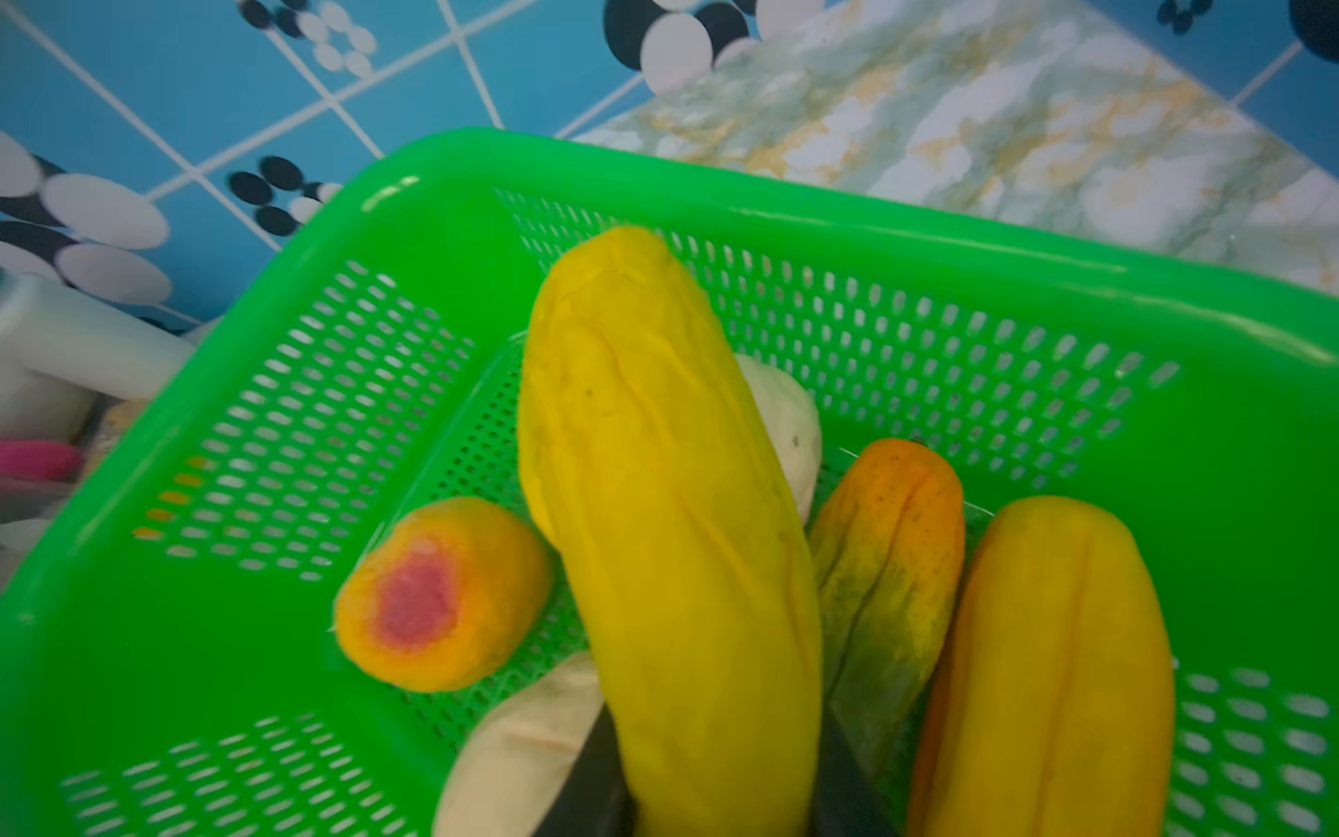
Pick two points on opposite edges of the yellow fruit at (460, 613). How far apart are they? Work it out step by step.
Real size ~ 6.0 cm
Opposite edges: (384, 542), (508, 658)
Apparent size = sqrt((508 - 384)**2 + (658 - 542)**2) = 170 px
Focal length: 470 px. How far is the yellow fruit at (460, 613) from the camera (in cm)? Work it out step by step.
Distance = focal length * real size / apparent size = 470 * 6.0 / 170 = 16.6 cm
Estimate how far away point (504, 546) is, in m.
0.175
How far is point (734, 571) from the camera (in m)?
0.064
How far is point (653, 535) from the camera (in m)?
0.064
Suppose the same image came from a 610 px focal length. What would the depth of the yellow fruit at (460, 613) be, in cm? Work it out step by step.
Distance = focal length * real size / apparent size = 610 * 6.0 / 170 = 21.5 cm
